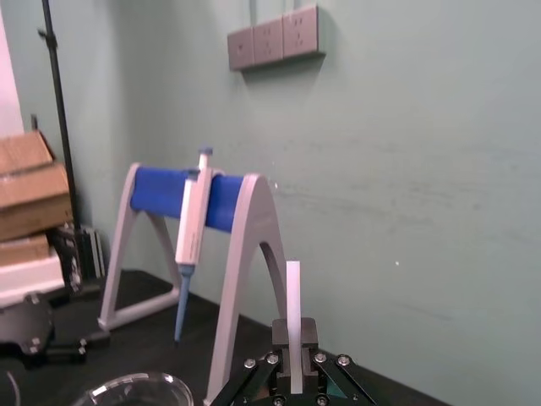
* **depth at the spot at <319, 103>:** 73.2 cm.
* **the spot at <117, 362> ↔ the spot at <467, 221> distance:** 61.3 cm.
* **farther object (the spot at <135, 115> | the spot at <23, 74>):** The spot at <23, 74>.
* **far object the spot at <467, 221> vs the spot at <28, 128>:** The spot at <28, 128>.
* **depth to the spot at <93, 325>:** 57.7 cm.
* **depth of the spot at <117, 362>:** 48.0 cm.
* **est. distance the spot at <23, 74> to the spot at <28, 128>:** 32.2 cm.
